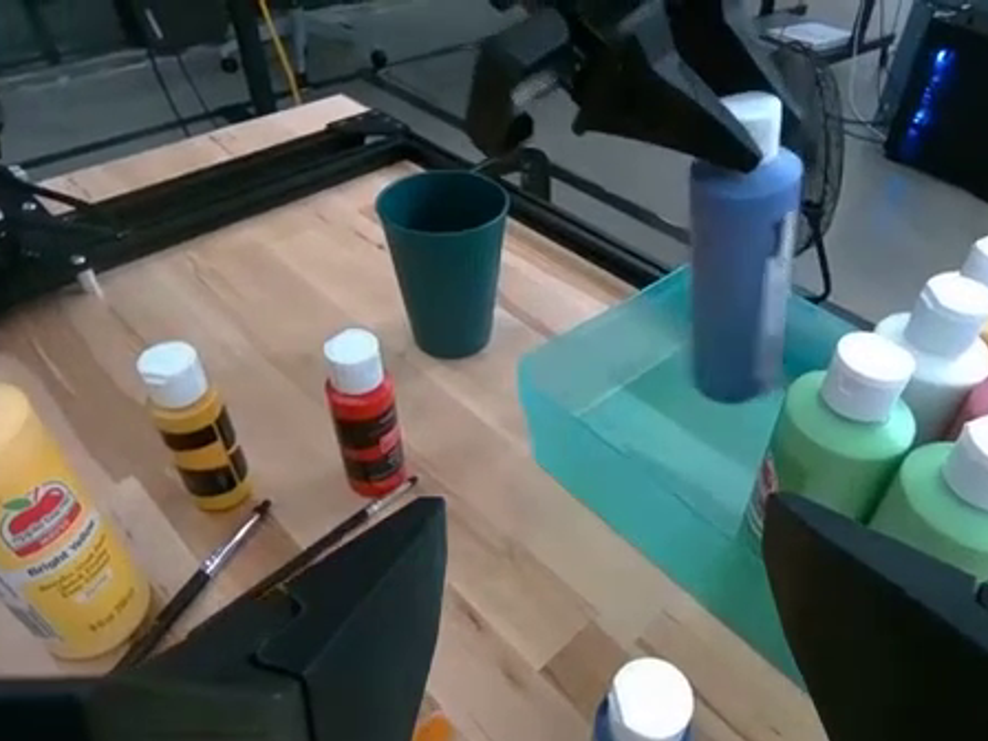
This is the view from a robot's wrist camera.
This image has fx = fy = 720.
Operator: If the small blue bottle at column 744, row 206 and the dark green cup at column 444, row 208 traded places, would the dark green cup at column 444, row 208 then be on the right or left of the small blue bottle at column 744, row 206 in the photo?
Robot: right
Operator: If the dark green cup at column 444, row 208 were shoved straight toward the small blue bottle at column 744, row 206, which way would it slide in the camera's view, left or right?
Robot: right
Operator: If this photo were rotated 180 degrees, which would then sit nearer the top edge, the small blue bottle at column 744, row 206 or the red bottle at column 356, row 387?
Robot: the red bottle
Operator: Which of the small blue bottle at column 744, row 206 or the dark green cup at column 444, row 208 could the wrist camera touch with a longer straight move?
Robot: the dark green cup
